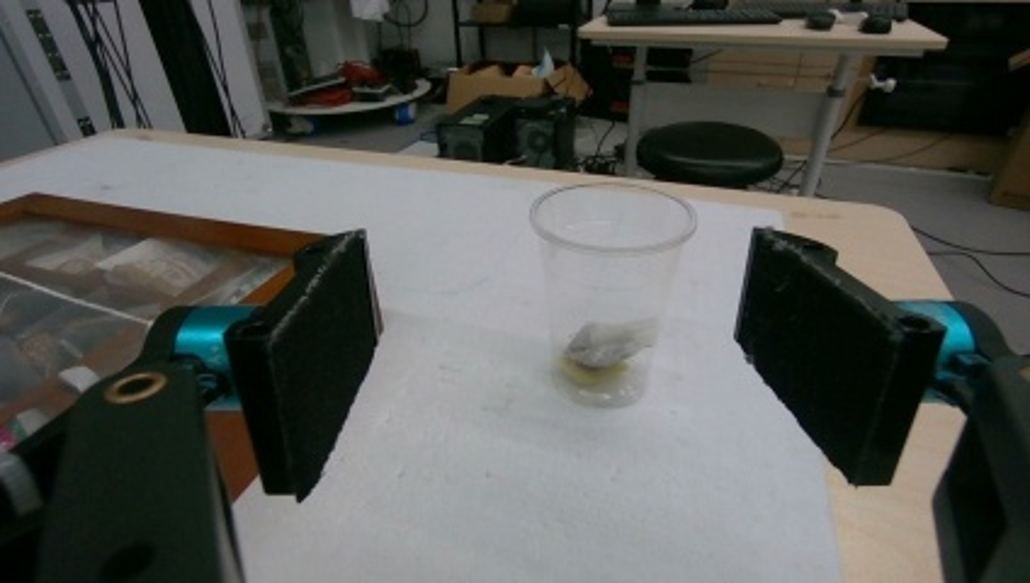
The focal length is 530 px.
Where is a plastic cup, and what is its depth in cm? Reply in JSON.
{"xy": [613, 227], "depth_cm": 25.1}
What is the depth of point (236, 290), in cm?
26.2
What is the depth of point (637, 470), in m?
0.227
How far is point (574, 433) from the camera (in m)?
0.244
